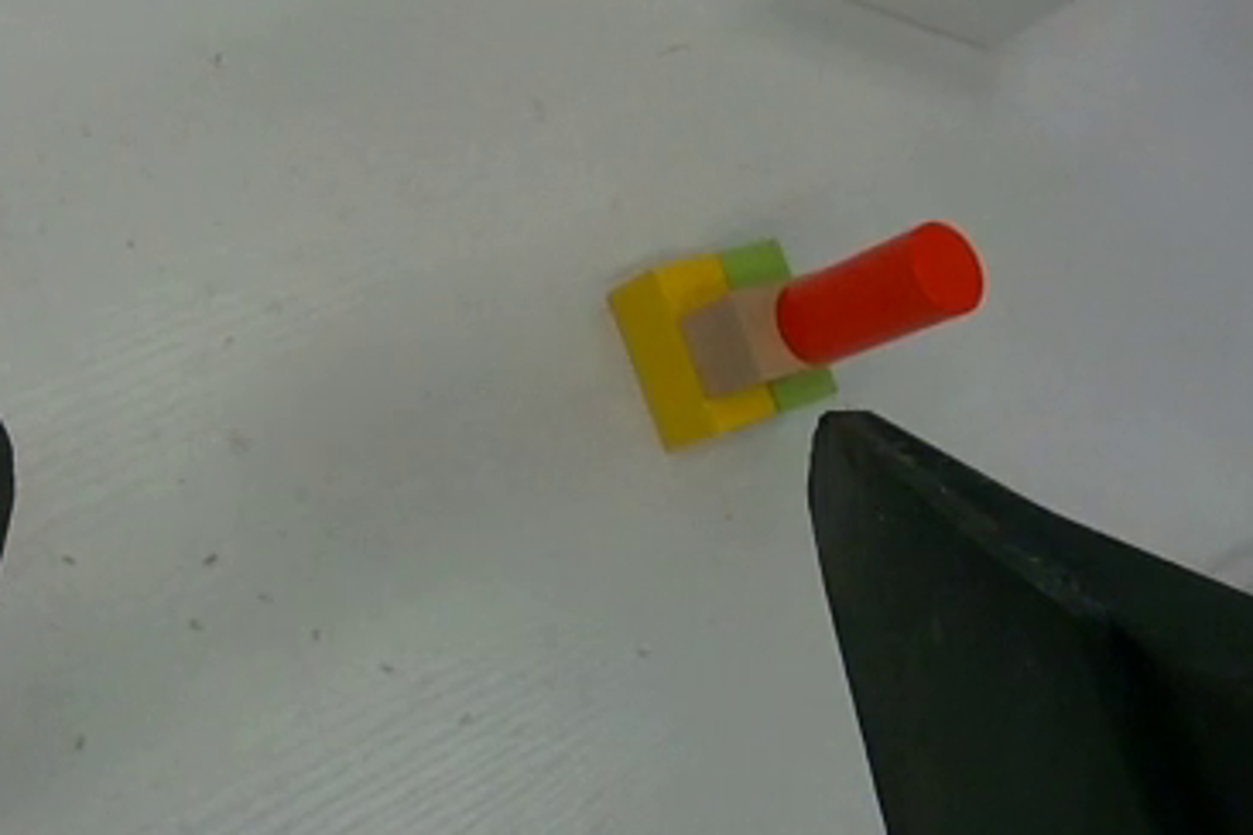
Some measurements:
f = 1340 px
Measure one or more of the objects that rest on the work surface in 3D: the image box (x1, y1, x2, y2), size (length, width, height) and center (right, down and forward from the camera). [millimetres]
- yellow block: [609, 257, 777, 448], [49, 25, 24], [17, -18, 389] mm

